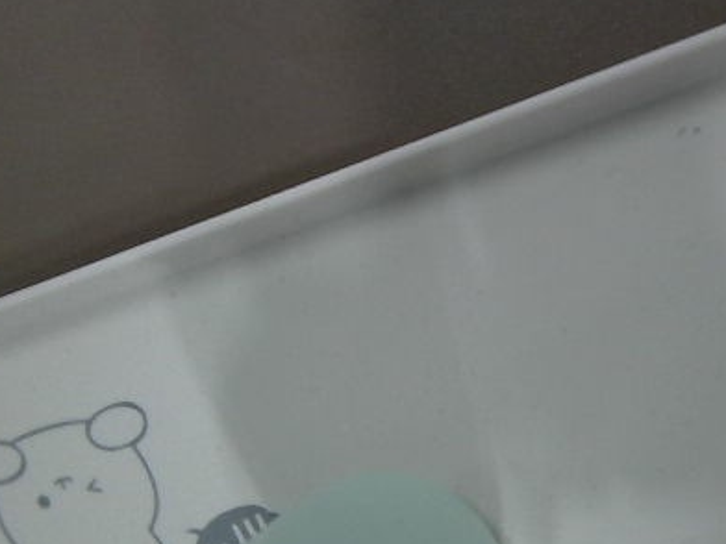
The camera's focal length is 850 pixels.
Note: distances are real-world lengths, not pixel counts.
Based on this photo, what's the distance between the spot at (x=284, y=531) and the spot at (x=545, y=530)? 6.3 cm.
What's the length of the vector from the spot at (x=47, y=56) to the spot at (x=575, y=296)? 15.1 cm.
how far apart the spot at (x=476, y=160) and the spot at (x=467, y=211) 1.2 cm.
distance camera the spot at (x=47, y=56) 23.4 cm.
Does the spot at (x=476, y=160) lie beyond 50 cm of the camera? Answer yes or no. No.
I'd like the distance from the camera to the spot at (x=284, y=531). 20.6 cm.
For this image, is the spot at (x=545, y=530) less than 9.2 cm away from the camera? Answer yes or no. No.
